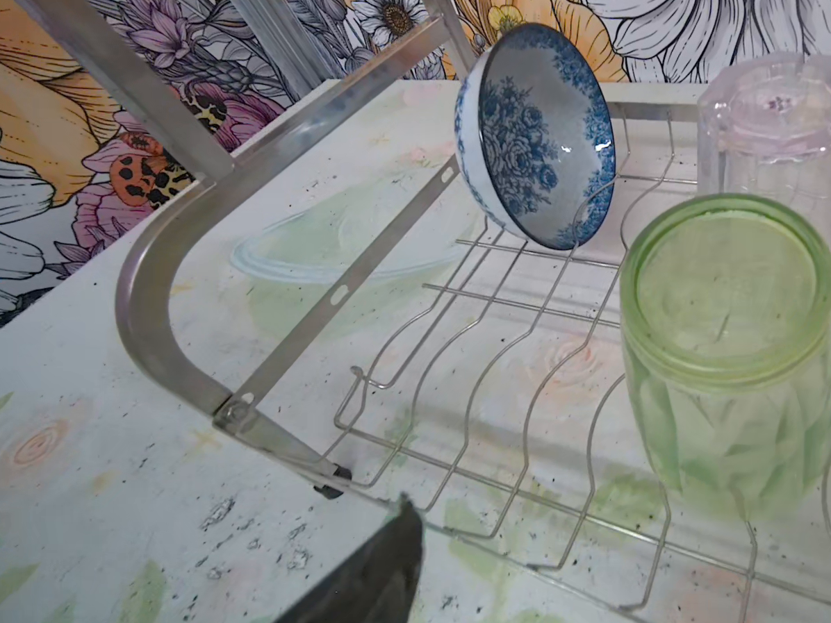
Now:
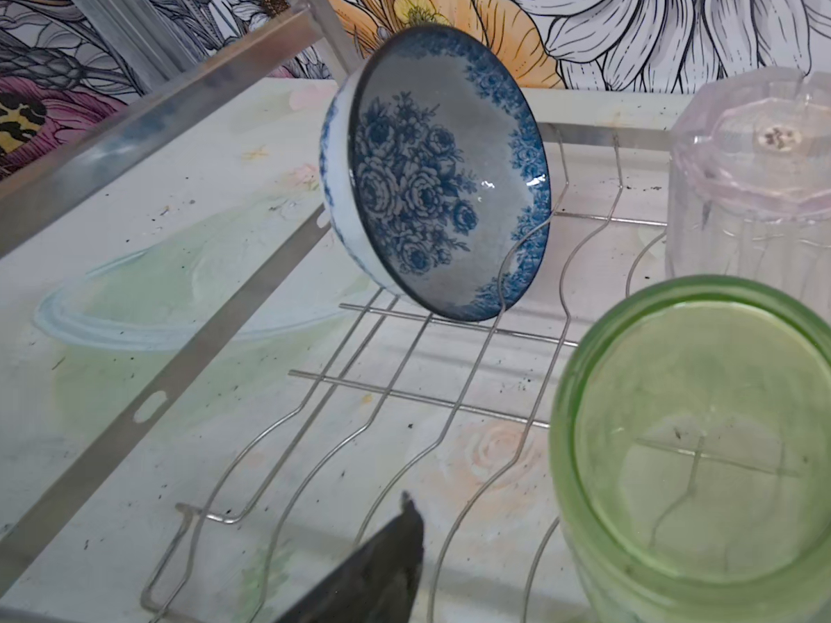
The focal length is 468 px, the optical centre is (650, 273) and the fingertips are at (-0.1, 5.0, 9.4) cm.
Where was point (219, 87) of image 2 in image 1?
[379, 78]
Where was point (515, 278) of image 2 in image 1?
[586, 224]
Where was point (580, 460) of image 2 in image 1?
[641, 303]
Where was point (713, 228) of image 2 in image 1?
[728, 170]
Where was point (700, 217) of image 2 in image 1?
[718, 163]
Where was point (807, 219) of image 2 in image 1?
[795, 159]
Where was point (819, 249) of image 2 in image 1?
[818, 199]
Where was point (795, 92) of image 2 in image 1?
[796, 71]
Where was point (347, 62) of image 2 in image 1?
[464, 57]
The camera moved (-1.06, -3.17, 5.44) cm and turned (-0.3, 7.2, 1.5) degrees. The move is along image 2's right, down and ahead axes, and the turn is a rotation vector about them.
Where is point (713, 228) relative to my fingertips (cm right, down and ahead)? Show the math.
In image 1: (728, 170)
Lens distortion: small, but non-square pixels can throw off triangulation
Depth by eye: about 13.6 cm
Right of the camera = (x - centre x) * depth / focal length = (713 - 650) * 13.6 / 468 = 1.8 cm
Down from the camera = (y - centre y) * depth / focal length = (228 - 273) * 13.6 / 468 = -1.3 cm
From the fingertips = (right, down, depth) - fingertips = (1.8, -1.3, 13.6) - (-0.1, 5.0, 9.4) = (1.9, -6.3, 4.2) cm
Is that point where the fingertips would close? no
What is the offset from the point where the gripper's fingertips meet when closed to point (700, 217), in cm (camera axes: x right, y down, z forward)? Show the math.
In image 1: (718, 163)
Lens distortion: small, but non-square pixels can throw off triangulation
Depth by eye: about 13.7 cm
Right of the camera = (x - centre x) * depth / focal length = (700 - 650) * 13.7 / 468 = 1.5 cm
Down from the camera = (y - centre y) * depth / focal length = (217 - 273) * 13.7 / 468 = -1.6 cm
From the fingertips = (right, down, depth) - fingertips = (1.5, -1.6, 13.7) - (-0.1, 5.0, 9.4) = (1.6, -6.6, 4.3) cm
Is that point where the fingertips would close? no
